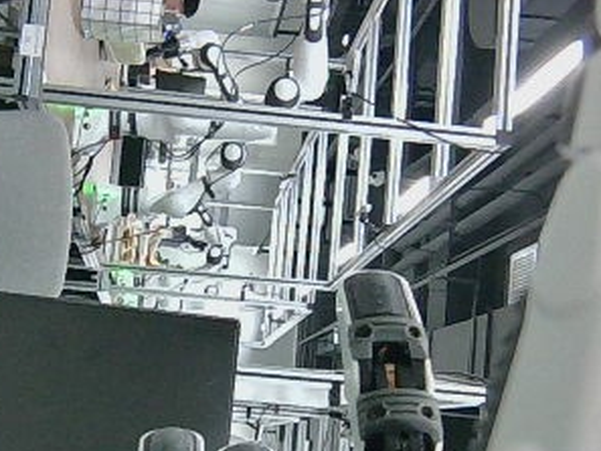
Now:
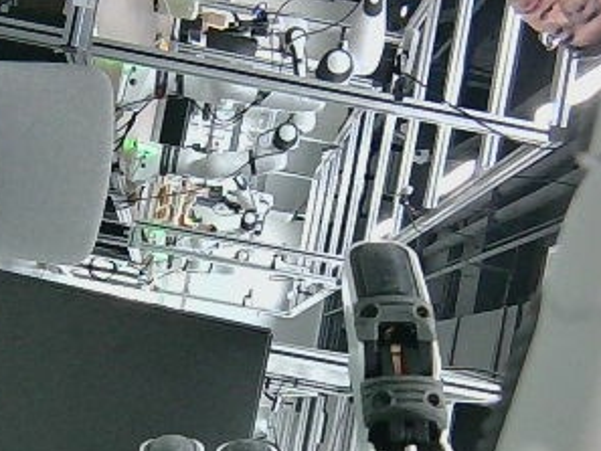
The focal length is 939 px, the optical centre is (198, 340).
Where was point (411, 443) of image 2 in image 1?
moved
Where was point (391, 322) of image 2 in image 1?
moved
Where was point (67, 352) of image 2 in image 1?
[45, 360]
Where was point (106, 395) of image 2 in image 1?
[86, 398]
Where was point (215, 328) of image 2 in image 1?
[187, 322]
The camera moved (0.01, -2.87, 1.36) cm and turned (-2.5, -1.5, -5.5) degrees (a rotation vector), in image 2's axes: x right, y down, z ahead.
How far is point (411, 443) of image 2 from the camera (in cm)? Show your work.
Same point in image 1: it moved, so can't triangulate
Depth by eye ~ 22.3 cm
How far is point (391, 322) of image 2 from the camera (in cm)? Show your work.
Same point in image 1: it moved, so can't triangulate
Depth by eye ~ 23.1 cm
